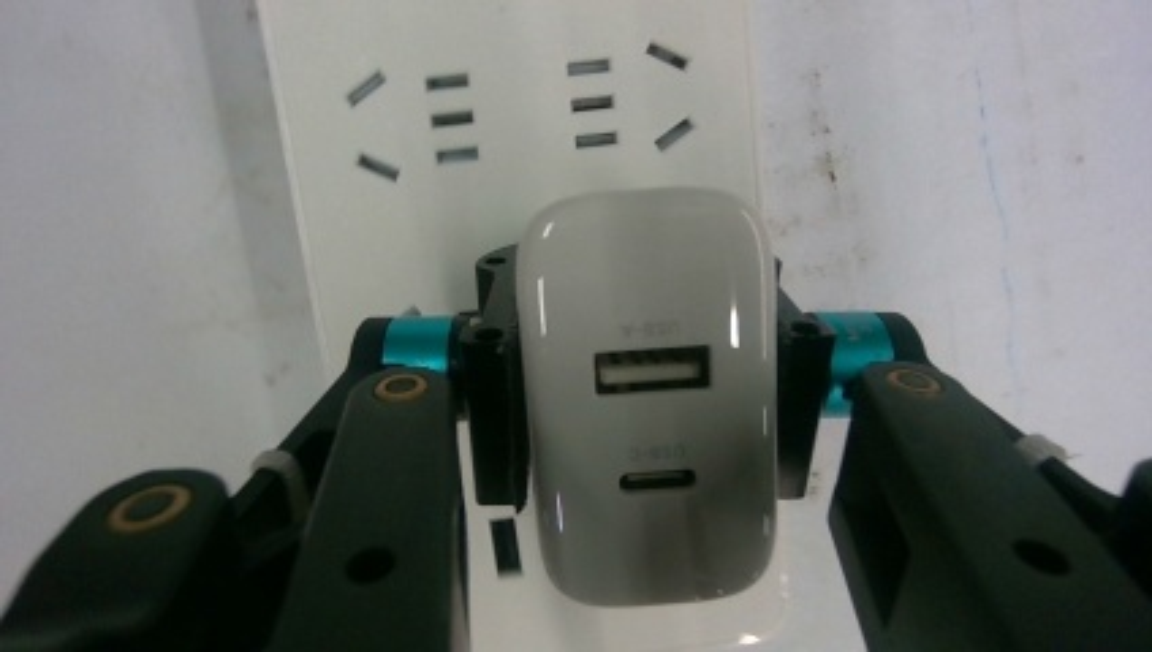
1. If this photo were rotated 180 degrees, which would then sit nearer the bottom edge, the sockets or the white USB charger?
the sockets
2. Suppose the sockets gets carried past the white USB charger to its far side. Would it go left or right across the image?
right
3. To stop the sockets from being pushed sideways into the white USB charger, which side of the sockets should a stopper go on, left or right, as the camera sees it?
right
